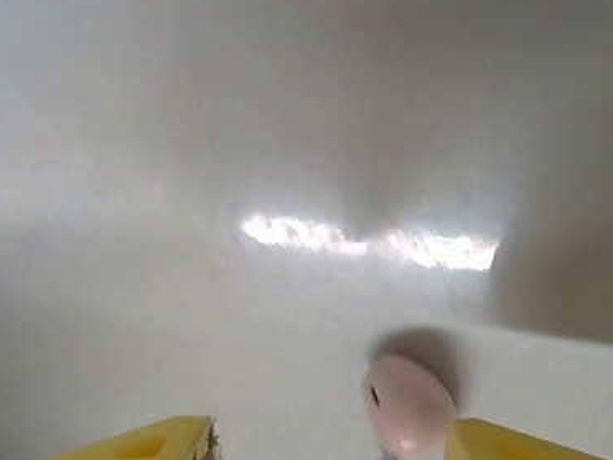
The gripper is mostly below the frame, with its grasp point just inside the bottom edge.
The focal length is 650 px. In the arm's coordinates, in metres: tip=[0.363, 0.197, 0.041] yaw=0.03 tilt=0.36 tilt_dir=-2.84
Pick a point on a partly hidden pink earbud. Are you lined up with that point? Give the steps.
Partly hidden pink earbud: at (411, 406)
Where the gripper would land: (376, 341)
Offset right in the picture: about 0.008 m
Offset up in the picture: about -0.005 m
Picture right, in the arm's axes = (cos(yaw), sin(yaw)) = (cos(0.03), sin(0.03)) = (1.000, 0.030)
Picture up, in the arm's axes = (-sin(yaw), cos(yaw)) = (-0.030, 1.000)
Move = offset right * picture right + offset up * picture up = 0.008 * (1.000, 0.030) + (-0.005) * (-0.030, 1.000) = (0.008, -0.005) m
New position = tip + move = (0.363, 0.197) + (0.008, -0.005) = (0.371, 0.192) m
Length of the move = sqrt(0.008^2 + (-0.005)^2) = 0.009 m
Lined up (within 0.02 m)? 0.009 < 0.02, so yes
